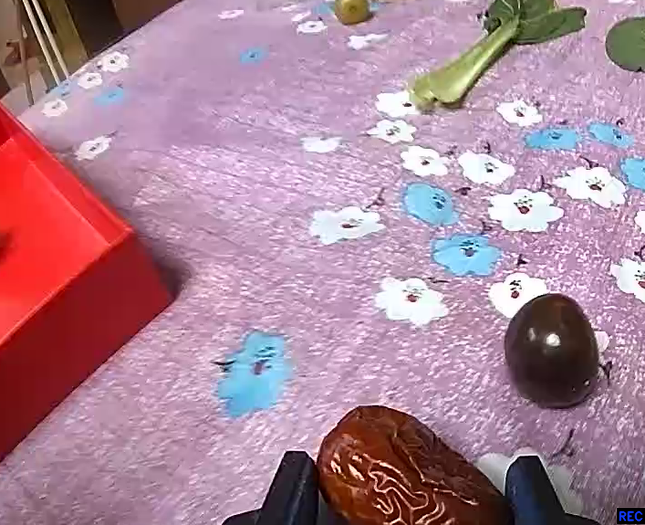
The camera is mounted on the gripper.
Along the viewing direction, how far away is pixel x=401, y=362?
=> Around 152 millimetres.
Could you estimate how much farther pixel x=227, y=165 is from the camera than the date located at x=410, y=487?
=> Around 141 millimetres.
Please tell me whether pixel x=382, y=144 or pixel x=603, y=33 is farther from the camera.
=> Pixel x=603, y=33.
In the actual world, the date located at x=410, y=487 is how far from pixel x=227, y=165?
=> Around 176 millimetres.
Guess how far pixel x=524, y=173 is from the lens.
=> Around 197 millimetres.
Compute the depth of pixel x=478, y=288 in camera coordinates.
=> Around 164 millimetres.
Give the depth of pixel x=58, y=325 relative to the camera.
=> Around 165 millimetres.
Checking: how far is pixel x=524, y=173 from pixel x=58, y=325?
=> Around 170 millimetres.
